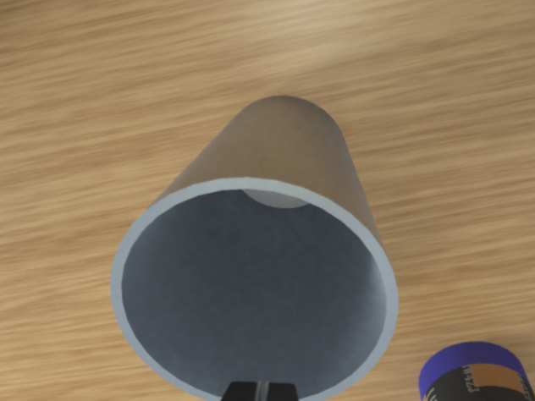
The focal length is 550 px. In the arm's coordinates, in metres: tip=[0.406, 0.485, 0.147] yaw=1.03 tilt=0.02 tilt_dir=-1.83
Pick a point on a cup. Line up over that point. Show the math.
Cup: pixel (259, 262)
Going straight down, the gripper lands at: (298, 155)
Gap right in the image ≈ -0.013 m
Gap up in the image ≈ -0.030 m
Image right, in the arm's axes = (cos(yaw), sin(yaw)) = (cos(1.03), sin(1.03)) = (0.515, 0.857)
Image up, in the arm's axes = (-sin(yaw), cos(yaw)) = (-0.857, 0.515)
Move = gap right × image right + gap up × image up = -0.013 × (0.515, 0.857) + (-0.030) × (-0.857, 0.515) = (0.019, -0.027) m
Target = tip + move = (0.406, 0.485) + (0.019, -0.027) = (0.425, 0.458) m
Distance to move = √(0.019² + (-0.027)²) = 0.033 m
Lined up already (within 0.02 m)? 0.033 ≥ 0.02, so no
